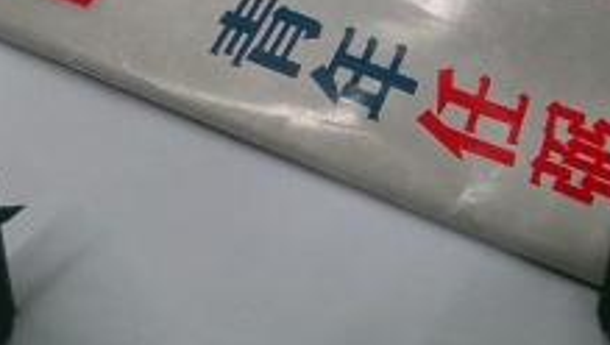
distance camera the point at (x=550, y=251)
In mm, please. Format: JSON
Answer:
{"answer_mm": 101}
I'd like the distance from the camera to the point at (x=472, y=54). In mm, please. Format: JSON
Answer:
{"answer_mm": 117}
Judging from the image, how far is the point at (x=399, y=196) from the point at (x=569, y=146)? In mm, please. Format: JSON
Answer:
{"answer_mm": 32}
Hey, which is nearer the camera, the point at (x=107, y=276) or the point at (x=538, y=51)? Format: JSON
Answer:
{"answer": "point at (x=107, y=276)"}
Is the gap between the camera and the point at (x=43, y=137) smaller than 60 mm? Format: JSON
Answer:
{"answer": false}
How far does the camera sit from the point at (x=569, y=146)? In mm, please. Format: JSON
Answer:
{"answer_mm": 109}
Is the point at (x=399, y=196) more distant from the camera than 220 mm? Format: JSON
Answer:
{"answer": false}
